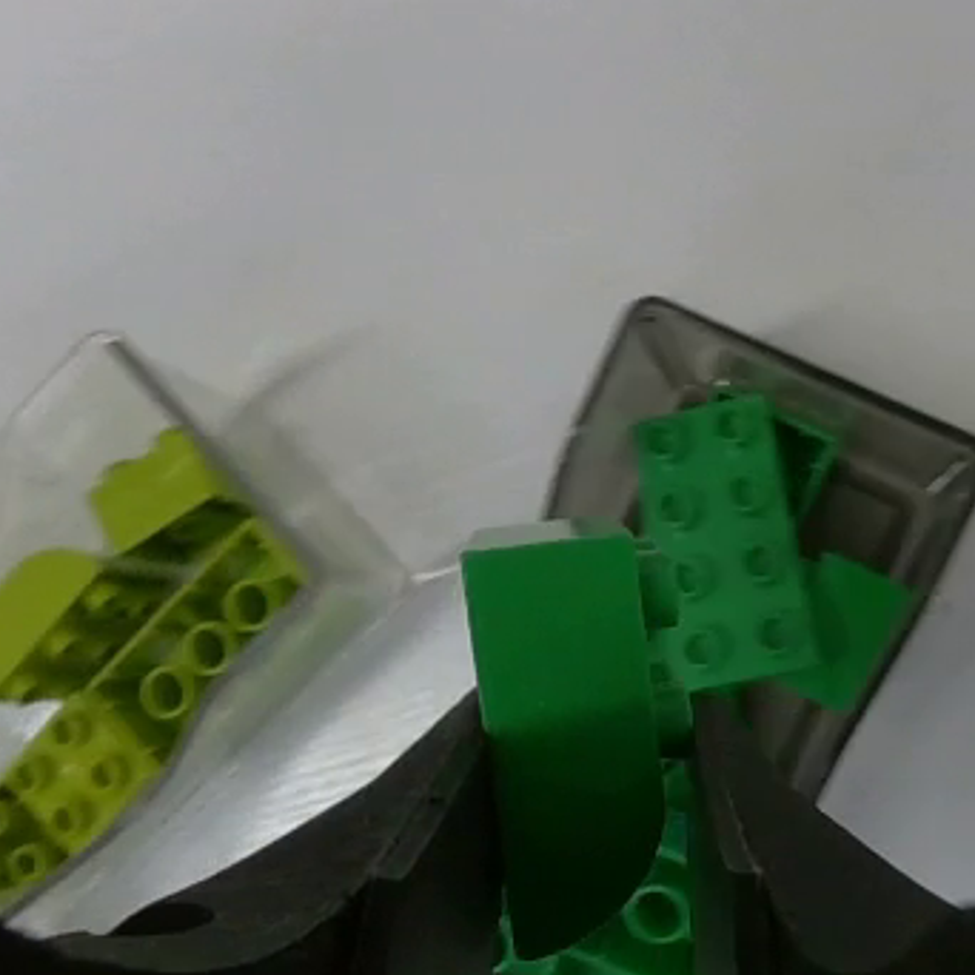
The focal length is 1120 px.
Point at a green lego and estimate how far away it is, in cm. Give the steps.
Location: (714, 491)
Edges: (695, 408), (749, 679)
Size in pixels = √((749 − 695)² + (679 − 408)²) = 276 px
Physical size ≈ 6.2 cm
Distance from the camera = focal length × physical size ÷ size in pixels = 1120 × 6.2 ÷ 276 = 25.2 cm
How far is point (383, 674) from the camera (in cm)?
30.0
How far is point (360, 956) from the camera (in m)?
0.073
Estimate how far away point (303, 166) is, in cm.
31.1
